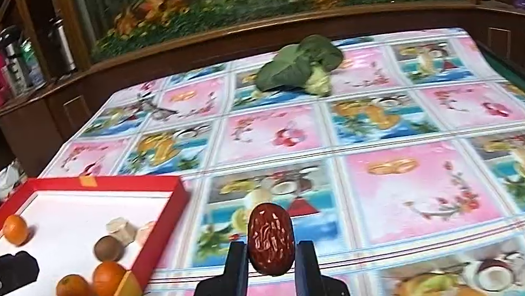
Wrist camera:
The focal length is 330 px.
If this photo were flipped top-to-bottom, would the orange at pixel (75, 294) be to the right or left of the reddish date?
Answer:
Left
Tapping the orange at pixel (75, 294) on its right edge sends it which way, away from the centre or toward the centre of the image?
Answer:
Away from the centre
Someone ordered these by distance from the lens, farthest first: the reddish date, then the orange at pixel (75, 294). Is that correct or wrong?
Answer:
Wrong
